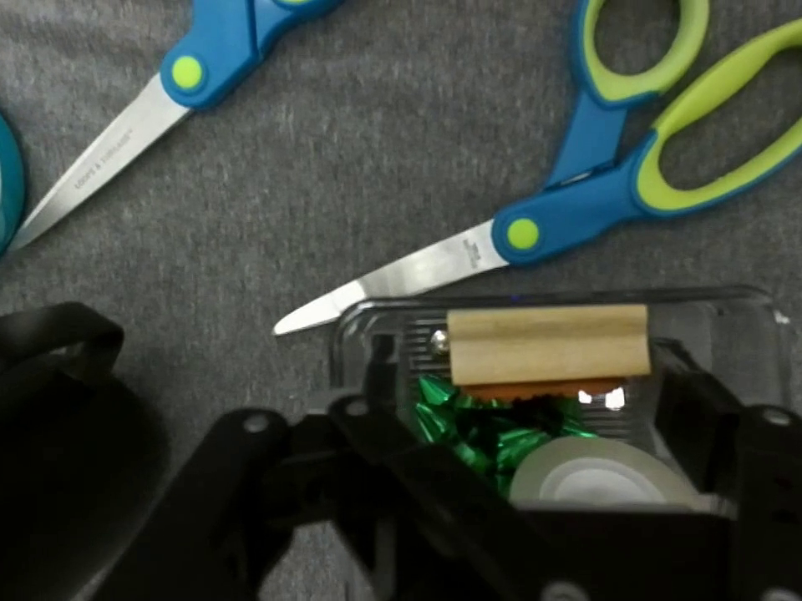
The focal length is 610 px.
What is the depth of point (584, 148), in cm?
19.5
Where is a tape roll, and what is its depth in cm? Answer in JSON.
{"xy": [602, 477], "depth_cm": 17.4}
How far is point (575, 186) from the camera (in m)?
0.194
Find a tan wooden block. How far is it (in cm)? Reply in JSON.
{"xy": [549, 345], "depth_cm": 16.2}
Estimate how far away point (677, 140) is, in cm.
20.0
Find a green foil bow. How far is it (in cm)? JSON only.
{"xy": [502, 438], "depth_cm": 19.4}
